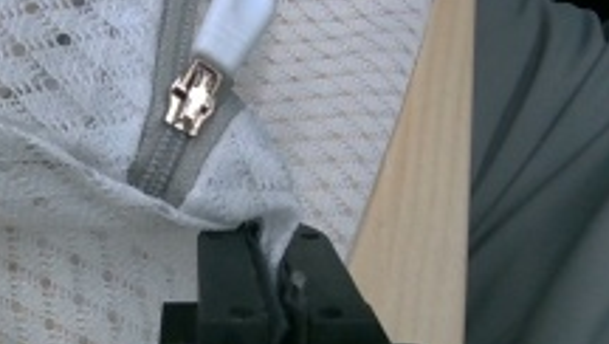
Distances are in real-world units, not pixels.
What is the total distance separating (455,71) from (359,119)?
0.110 feet

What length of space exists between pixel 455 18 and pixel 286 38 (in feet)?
0.166

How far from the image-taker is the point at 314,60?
16.6 cm

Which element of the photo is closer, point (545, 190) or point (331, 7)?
point (331, 7)

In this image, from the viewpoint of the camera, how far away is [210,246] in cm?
9.5

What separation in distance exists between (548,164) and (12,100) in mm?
189

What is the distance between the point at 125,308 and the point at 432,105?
0.329 feet

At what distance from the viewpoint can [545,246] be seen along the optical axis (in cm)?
21.6

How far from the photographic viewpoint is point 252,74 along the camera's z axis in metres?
0.159

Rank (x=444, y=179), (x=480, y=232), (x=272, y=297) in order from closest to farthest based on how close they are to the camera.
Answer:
(x=272, y=297) < (x=444, y=179) < (x=480, y=232)

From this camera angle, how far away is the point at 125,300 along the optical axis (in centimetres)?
10.5

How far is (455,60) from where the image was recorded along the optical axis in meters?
0.178

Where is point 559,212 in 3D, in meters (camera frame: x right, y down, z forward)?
(0.087, 0.015, 0.227)

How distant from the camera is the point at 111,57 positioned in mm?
124

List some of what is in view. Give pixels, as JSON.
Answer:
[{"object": "metal zipper slider", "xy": [190, 102]}]

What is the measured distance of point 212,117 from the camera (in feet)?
0.378

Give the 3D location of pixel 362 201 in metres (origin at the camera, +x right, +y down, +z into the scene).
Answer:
(0.013, 0.007, 0.150)

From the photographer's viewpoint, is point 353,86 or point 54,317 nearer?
point 54,317
